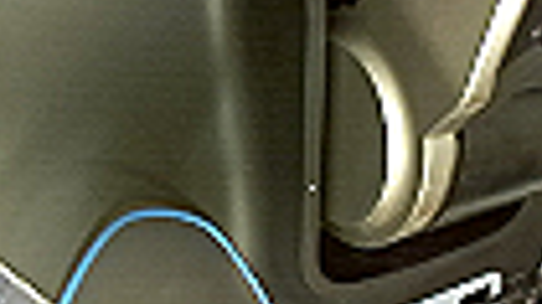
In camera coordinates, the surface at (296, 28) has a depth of 0.222m.
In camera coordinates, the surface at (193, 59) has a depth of 0.237m.
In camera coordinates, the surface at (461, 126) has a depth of 0.199m.
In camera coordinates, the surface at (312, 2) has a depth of 0.217m.
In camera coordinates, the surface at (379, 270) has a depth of 0.302m.
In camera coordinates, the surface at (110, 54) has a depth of 0.218m.
